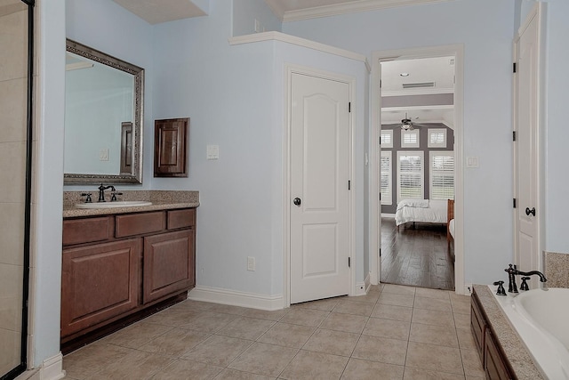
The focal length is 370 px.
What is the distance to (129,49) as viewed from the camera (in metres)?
3.32

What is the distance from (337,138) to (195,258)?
1.70 m

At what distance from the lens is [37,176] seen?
1.87 meters

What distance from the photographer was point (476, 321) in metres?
2.29

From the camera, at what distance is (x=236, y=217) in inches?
127

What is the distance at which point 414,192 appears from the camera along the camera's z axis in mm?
10617

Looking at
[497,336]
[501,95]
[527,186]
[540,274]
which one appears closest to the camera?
[497,336]

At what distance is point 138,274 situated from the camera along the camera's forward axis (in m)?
2.70

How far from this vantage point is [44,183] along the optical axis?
1.89m

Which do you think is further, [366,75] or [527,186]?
[366,75]

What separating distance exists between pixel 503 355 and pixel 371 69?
312 cm

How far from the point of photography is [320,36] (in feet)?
13.6

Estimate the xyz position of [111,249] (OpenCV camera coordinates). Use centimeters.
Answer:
(-116, 40, 247)

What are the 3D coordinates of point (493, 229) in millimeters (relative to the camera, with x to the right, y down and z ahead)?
(2002, 374, 3529)

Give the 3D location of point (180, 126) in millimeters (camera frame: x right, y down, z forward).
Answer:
(-953, -581, 3398)

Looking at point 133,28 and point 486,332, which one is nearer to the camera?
point 486,332

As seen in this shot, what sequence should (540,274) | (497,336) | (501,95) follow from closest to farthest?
(497,336) → (540,274) → (501,95)

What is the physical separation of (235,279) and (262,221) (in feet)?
1.91

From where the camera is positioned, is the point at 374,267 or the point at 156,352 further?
the point at 374,267

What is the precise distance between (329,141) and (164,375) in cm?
224

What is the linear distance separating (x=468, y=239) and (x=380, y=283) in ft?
3.25

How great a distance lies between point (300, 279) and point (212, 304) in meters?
0.81

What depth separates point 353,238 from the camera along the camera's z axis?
3461mm
